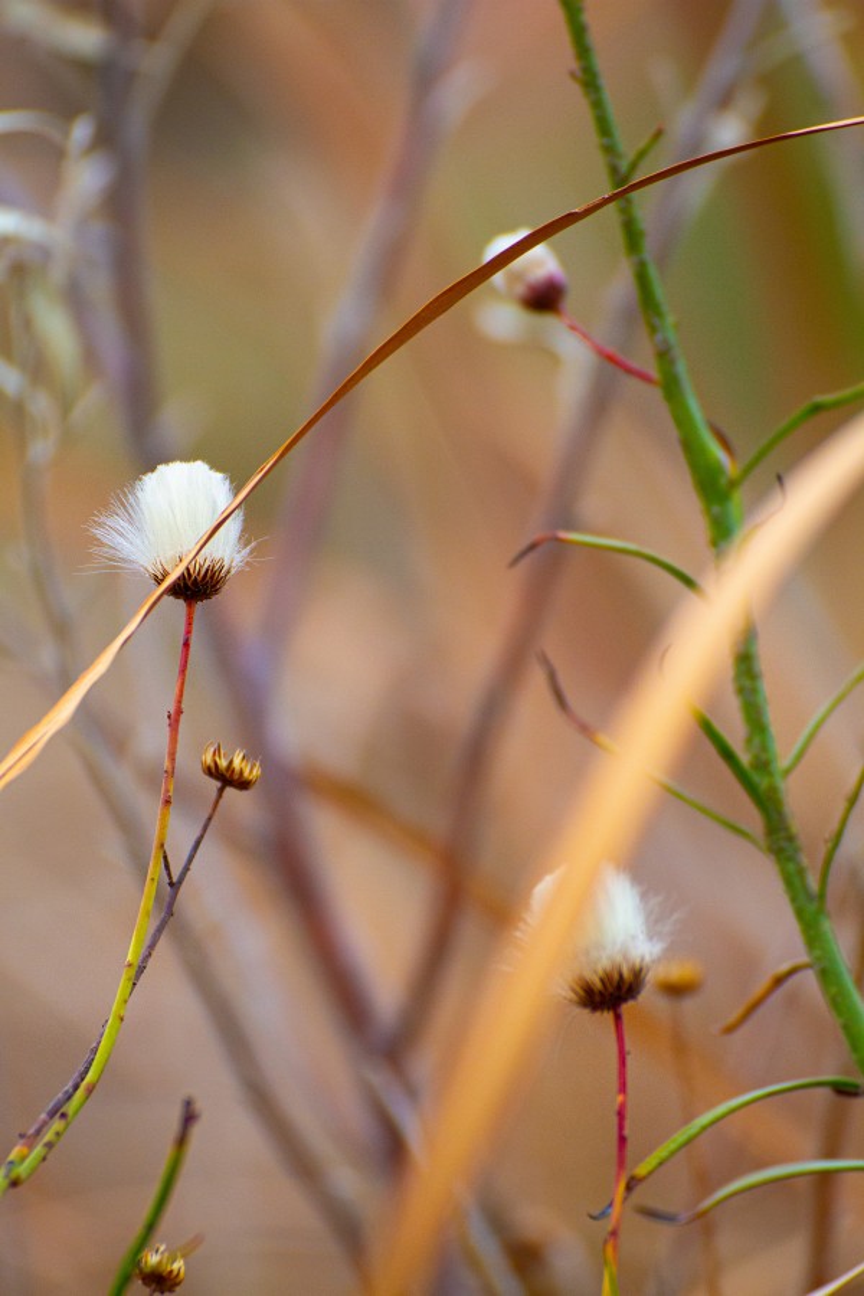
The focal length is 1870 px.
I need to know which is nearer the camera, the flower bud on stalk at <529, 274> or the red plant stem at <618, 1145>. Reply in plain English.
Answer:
It looks like the red plant stem is nearer.
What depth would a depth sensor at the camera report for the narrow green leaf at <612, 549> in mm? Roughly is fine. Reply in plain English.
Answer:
It's about 157 mm away.
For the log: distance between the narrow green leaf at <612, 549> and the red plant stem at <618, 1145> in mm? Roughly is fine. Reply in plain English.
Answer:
Around 48 mm.
